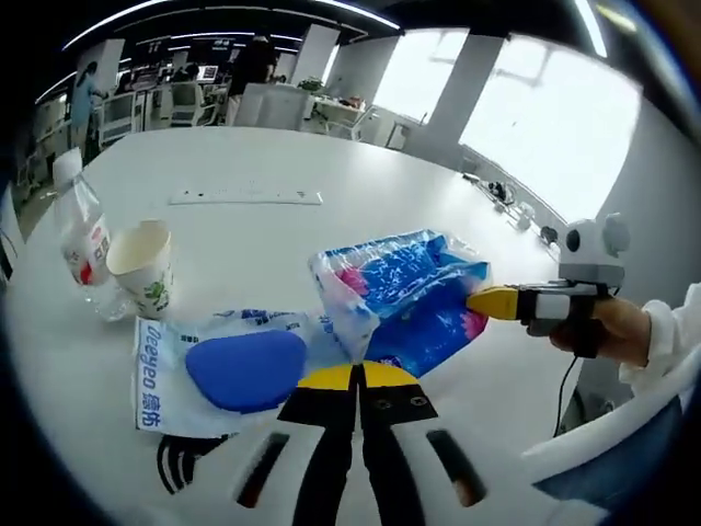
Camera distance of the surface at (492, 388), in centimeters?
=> Roughly 23.6 centimeters
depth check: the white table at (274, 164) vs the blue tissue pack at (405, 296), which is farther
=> The white table
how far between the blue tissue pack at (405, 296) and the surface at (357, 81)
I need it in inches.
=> Roughly 214.1 inches
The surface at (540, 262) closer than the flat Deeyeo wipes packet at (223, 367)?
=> No
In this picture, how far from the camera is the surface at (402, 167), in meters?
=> Roughly 0.853 meters
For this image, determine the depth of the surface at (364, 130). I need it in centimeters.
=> Roughly 294.5 centimeters
